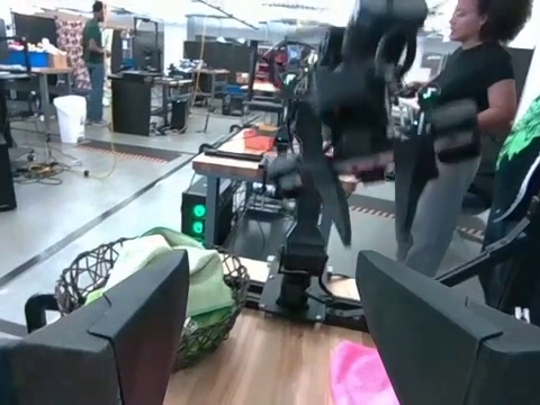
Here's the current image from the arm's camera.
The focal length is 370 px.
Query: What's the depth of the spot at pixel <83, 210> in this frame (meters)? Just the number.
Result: 3.10
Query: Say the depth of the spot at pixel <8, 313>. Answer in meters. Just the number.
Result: 1.81
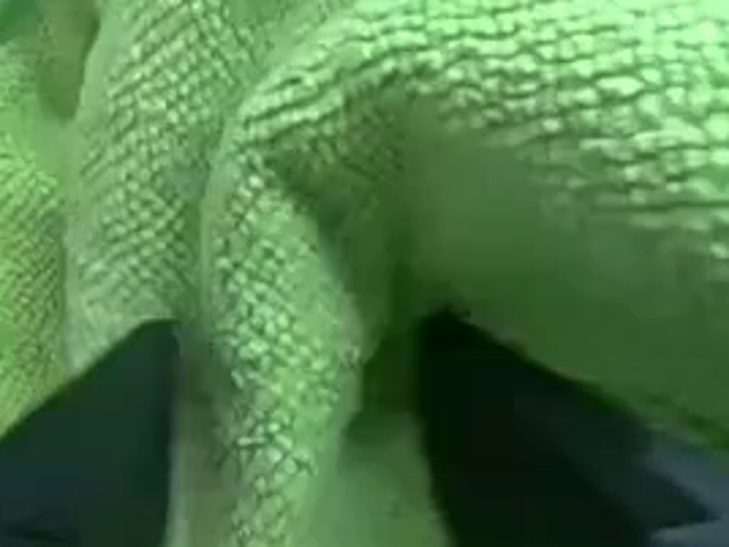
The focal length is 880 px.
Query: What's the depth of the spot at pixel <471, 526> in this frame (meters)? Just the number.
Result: 0.09
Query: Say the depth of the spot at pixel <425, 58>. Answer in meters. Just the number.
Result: 0.07
